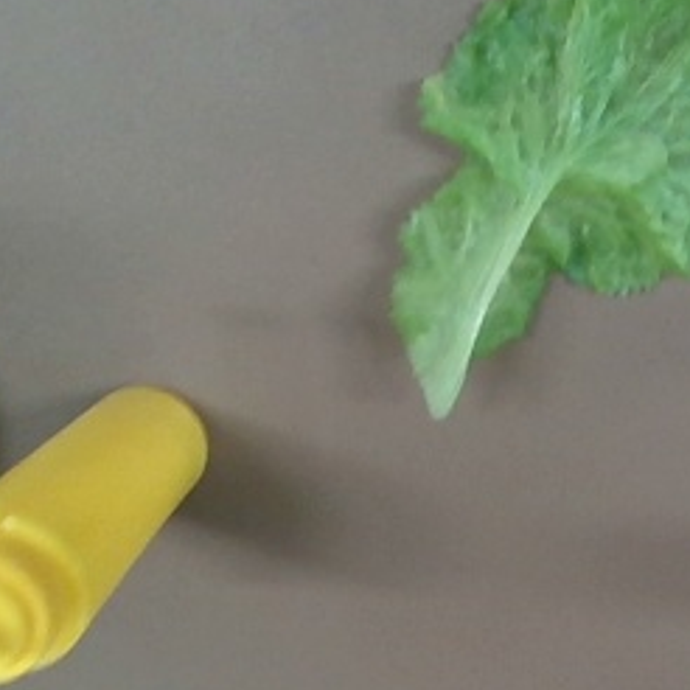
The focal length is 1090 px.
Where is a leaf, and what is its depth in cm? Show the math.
Position in the image: (607, 96)
Opposite edges: (482, 13), (637, 289)
Span in pixels = √((637 - 482)² + (289 - 13)²) = 317 px
True span ≈ 11.0 cm
Distance from the camera = focal length × true span / span in pixels = 1090 × 11.0 / 317 = 37.8 cm
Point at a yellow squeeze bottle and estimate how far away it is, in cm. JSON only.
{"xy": [15, 573], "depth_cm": 27.7}
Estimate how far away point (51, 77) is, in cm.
37.8
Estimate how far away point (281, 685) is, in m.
0.451
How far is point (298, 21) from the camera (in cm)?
37.2
